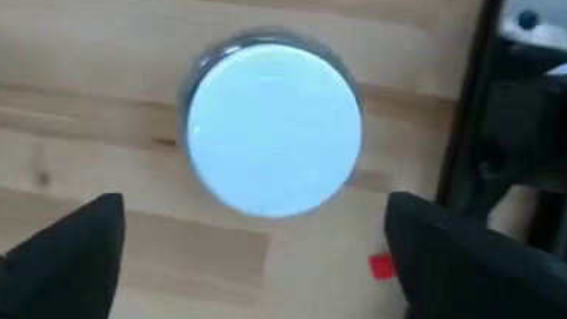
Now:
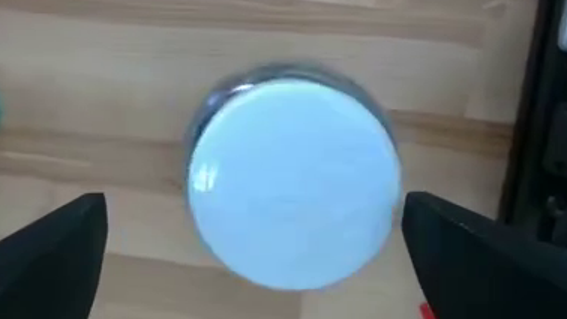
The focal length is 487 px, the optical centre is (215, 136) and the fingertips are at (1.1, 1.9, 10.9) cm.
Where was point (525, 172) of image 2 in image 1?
[464, 143]
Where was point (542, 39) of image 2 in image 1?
[485, 26]
